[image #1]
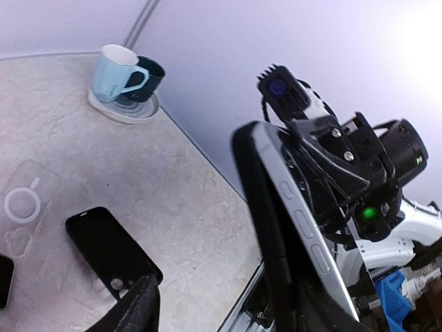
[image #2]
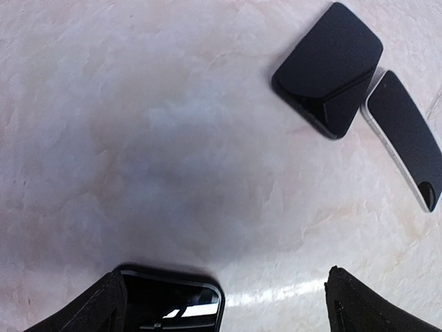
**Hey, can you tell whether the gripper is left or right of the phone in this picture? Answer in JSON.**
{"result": "left"}

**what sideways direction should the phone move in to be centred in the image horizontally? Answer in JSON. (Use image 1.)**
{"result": "right"}

